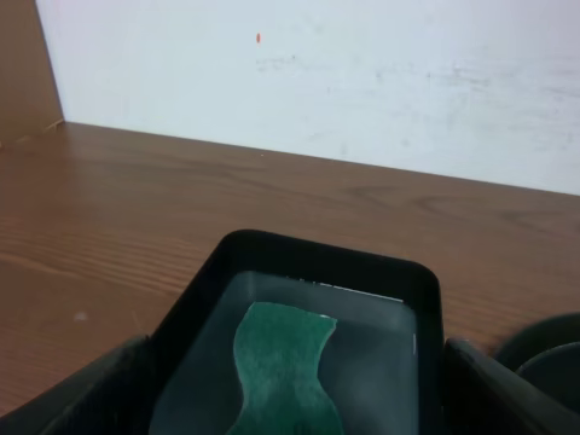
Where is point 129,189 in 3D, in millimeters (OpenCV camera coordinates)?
(-204, -36, 504)

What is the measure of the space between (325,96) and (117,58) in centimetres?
33.1

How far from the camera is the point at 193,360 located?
287mm

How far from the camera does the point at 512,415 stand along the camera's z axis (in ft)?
0.227

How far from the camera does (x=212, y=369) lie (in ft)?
0.925

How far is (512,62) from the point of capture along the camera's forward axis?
494 millimetres

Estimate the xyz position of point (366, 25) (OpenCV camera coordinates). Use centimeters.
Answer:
(10.1, -25.1, 51.1)

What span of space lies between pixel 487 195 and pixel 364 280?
0.974 feet

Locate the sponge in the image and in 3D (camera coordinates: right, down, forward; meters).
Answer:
(284, 361), at (-0.003, 0.095, 0.258)

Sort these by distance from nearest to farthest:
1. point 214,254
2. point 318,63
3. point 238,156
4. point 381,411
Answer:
point 381,411 < point 214,254 < point 318,63 < point 238,156

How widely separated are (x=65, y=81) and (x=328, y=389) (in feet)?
2.139

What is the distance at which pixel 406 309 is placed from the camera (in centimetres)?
34.2

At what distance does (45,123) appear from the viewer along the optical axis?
663mm

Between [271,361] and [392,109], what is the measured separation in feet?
1.382

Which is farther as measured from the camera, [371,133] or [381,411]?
[371,133]

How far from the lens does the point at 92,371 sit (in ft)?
0.247

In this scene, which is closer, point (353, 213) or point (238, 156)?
point (353, 213)

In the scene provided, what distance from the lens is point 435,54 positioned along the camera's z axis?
50.9 cm
